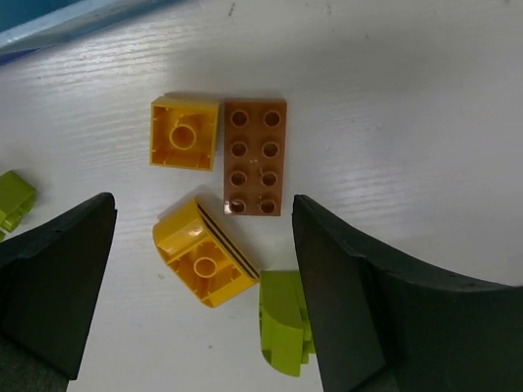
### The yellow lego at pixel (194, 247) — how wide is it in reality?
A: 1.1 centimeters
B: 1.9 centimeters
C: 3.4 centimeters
C

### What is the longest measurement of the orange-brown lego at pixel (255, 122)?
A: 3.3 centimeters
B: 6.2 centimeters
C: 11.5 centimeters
B

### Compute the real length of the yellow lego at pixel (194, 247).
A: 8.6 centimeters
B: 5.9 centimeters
B

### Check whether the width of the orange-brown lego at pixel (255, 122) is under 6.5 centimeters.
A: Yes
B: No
A

